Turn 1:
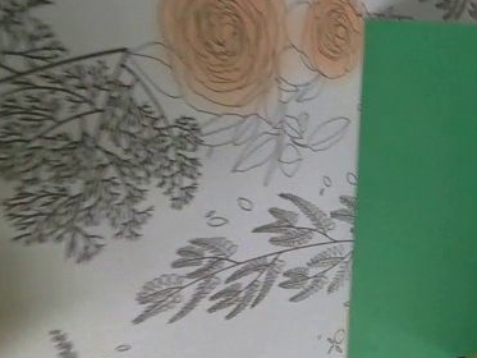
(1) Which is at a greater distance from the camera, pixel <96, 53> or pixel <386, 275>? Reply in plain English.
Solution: Pixel <386, 275> is farther.
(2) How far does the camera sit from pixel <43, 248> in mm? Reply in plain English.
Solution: Around 108 mm.
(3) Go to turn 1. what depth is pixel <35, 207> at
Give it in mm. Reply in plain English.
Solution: The depth is 106 mm.
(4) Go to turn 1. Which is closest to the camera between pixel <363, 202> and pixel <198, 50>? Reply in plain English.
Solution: The nearer one is pixel <198, 50>.
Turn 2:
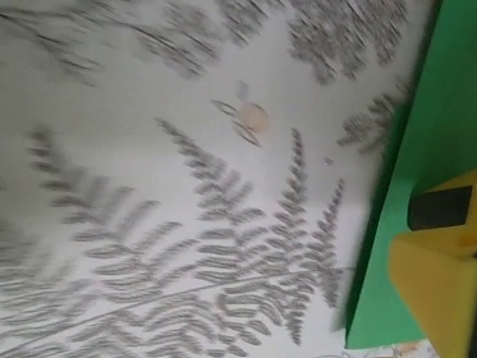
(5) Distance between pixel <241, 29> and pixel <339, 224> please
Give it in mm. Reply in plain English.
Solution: Looks like 76 mm.
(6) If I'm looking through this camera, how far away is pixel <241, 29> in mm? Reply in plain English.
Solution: Maybe 134 mm.
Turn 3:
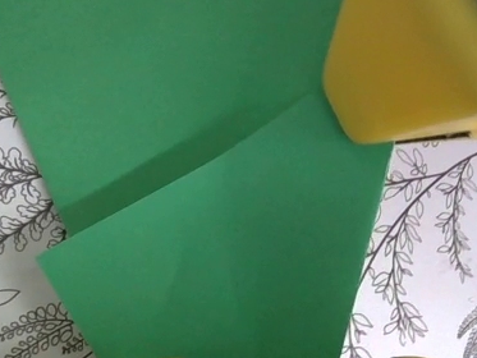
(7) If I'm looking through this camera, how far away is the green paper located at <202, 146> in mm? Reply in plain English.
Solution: 133 mm from the camera.
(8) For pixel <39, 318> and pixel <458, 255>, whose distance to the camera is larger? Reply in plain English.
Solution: Pixel <458, 255> is more distant.
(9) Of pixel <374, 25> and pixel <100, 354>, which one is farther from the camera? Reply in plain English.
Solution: The more distant is pixel <100, 354>.
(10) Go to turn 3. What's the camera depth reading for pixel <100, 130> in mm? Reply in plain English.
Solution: Approximately 129 mm.
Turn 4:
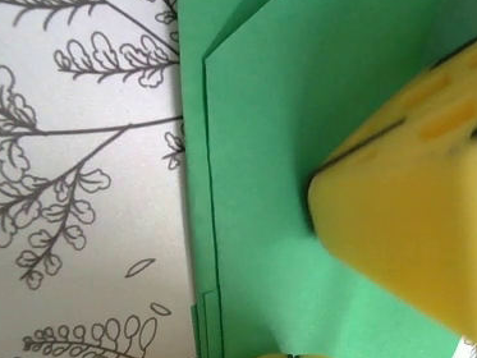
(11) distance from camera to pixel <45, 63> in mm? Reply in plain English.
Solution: Roughly 69 mm.
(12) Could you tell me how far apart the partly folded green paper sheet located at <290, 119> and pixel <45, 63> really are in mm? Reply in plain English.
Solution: Roughly 41 mm.
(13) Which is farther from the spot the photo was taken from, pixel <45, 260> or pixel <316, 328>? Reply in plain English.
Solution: It's pixel <316, 328>.
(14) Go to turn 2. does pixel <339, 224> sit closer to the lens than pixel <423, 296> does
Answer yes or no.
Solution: No
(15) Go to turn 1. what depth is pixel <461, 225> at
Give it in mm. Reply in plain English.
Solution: Approximately 163 mm.
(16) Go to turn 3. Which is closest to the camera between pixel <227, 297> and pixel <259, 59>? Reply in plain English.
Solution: Going with pixel <227, 297>.
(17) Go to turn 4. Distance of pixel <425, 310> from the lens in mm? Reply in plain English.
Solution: It's roughly 77 mm from the lens.
